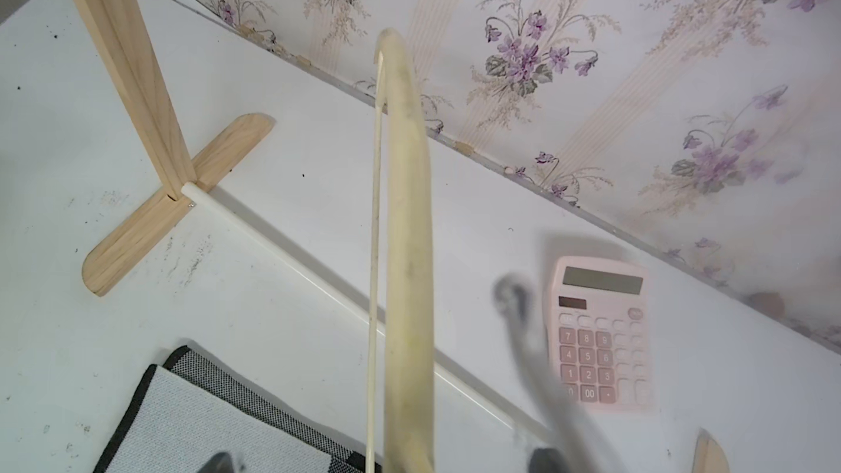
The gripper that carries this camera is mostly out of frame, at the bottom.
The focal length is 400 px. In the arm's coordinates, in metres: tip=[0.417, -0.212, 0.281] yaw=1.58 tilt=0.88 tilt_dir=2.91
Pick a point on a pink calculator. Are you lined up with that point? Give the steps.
Pink calculator: pixel (598, 306)
Spot straight below the gripper: (388, 468)
Gap right in the image ≈ 0.304 m
Gap up in the image ≈ 0.110 m
Image right, in the arm's axes = (cos(yaw), sin(yaw)) = (cos(1.58), sin(1.58)) = (-0.009, 1.000)
Image up, in the arm's axes = (-sin(yaw), cos(yaw)) = (-1.000, -0.009)
Move = gap right × image right + gap up × image up = 0.304 × (-0.009, 1.000) + 0.110 × (-1.000, -0.009) = (-0.113, 0.303) m
New position = tip + move = (0.417, -0.212) + (-0.113, 0.303) = (0.304, 0.091) m
Distance to move = √((-0.113)² + 0.303²) = 0.323 m
Lined up (within 0.02 m)? 0.323 ≥ 0.02, so no
